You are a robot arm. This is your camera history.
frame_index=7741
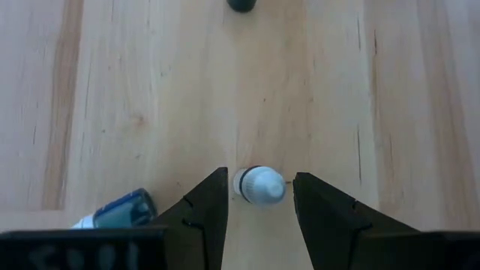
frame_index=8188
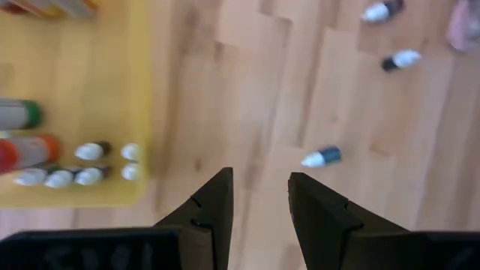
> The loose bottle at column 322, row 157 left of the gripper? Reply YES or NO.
NO.
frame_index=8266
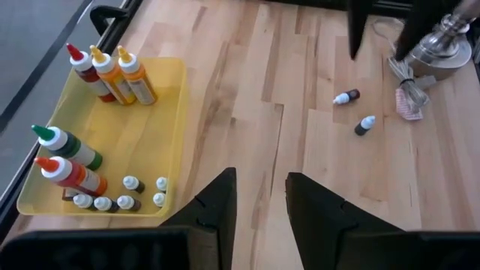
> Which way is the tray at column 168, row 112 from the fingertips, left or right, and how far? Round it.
Left: 0.14 m.
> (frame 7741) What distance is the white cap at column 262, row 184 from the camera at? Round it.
0.10 m.
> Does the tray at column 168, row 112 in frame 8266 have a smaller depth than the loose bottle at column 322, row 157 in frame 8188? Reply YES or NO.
NO.
